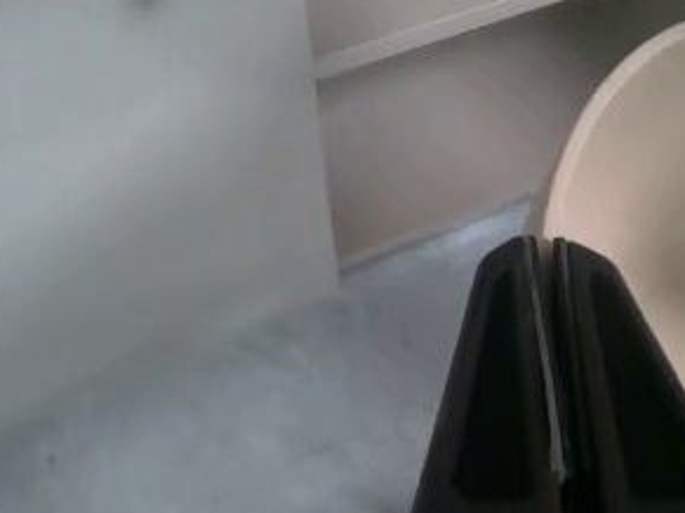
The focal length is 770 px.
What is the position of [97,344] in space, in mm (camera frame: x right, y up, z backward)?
(-164, -62, -570)

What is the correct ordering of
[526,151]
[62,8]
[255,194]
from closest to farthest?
[62,8]
[255,194]
[526,151]

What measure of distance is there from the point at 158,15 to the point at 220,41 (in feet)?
0.099

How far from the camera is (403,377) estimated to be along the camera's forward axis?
736mm

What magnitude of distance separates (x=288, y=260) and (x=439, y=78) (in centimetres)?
24.3

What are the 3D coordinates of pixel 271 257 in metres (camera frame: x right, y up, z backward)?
(-0.047, -0.001, -0.558)

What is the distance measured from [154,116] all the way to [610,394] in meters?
0.312

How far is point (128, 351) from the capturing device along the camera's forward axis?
60.2cm

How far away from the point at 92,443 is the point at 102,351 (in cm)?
17.7

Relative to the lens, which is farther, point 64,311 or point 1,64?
point 64,311

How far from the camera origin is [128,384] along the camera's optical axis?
2.415 ft

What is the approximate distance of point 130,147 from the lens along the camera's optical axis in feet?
1.240

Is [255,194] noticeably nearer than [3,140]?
No

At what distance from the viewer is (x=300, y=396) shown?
0.731m

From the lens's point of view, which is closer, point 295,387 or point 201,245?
point 201,245

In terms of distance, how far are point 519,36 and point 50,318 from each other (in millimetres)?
472

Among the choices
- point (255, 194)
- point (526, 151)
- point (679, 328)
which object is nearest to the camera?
point (679, 328)

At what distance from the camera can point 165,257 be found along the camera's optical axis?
492 mm

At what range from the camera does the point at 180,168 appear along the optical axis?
0.410 metres

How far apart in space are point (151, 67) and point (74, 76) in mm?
29

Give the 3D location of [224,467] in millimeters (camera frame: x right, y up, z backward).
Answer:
(-102, -188, -712)

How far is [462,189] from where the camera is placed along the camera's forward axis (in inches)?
26.46

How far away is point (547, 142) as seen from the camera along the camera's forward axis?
27.13 inches
